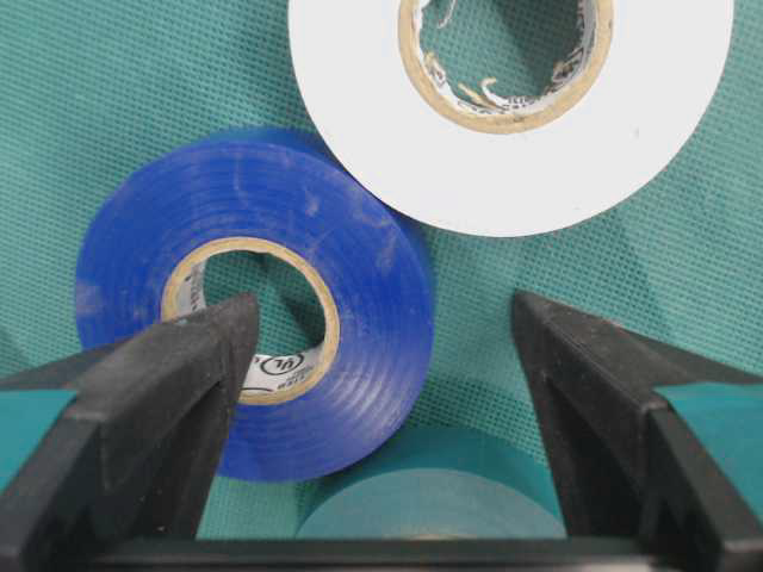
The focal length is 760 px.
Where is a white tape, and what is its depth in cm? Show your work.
Location: (475, 163)
Edge pixels: (311, 117), (700, 117)
Size in the image = 700 - 311 = 389 px
Actual size ≈ 6.9 cm
Depth = focal length * actual size / size in the image = 760 * 6.9 / 389 = 13.5 cm
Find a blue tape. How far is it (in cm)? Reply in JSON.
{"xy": [271, 185], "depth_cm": 14.5}
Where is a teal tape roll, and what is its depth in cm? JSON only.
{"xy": [435, 483], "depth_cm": 16.2}
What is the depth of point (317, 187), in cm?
14.4
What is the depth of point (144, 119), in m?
0.16
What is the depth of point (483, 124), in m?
0.14
